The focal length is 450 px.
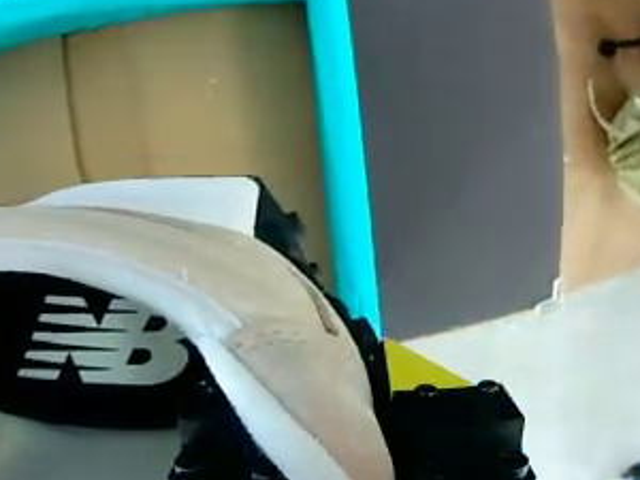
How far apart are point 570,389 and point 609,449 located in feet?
2.238

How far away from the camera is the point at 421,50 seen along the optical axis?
354 millimetres

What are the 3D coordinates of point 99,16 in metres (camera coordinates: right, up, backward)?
(-0.170, 0.159, -0.278)

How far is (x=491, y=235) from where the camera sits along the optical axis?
0.420 m

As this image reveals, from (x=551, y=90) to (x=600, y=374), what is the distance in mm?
1678

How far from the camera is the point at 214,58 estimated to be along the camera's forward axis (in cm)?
33.3

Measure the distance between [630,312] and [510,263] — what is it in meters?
1.498

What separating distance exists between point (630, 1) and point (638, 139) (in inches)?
19.06

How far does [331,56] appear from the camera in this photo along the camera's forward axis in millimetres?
238

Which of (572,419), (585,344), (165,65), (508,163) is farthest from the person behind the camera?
(572,419)

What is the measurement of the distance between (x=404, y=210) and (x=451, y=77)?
126 mm

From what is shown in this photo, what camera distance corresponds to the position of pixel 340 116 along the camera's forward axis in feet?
0.816

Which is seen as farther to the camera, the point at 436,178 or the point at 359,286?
the point at 436,178

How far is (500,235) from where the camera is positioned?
0.422 meters

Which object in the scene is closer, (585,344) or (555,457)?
(585,344)

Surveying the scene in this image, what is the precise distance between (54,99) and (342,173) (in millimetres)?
260

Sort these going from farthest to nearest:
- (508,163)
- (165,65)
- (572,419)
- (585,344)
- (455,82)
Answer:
(572,419), (585,344), (508,163), (455,82), (165,65)

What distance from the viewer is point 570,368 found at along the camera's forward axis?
152.7cm

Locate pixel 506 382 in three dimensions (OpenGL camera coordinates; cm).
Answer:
(66.7, -54.7, -150.7)

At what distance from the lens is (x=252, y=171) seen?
0.367 meters

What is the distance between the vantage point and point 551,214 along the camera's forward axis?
42.2 cm

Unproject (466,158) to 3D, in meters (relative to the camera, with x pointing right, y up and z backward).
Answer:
(0.133, 0.072, -0.391)
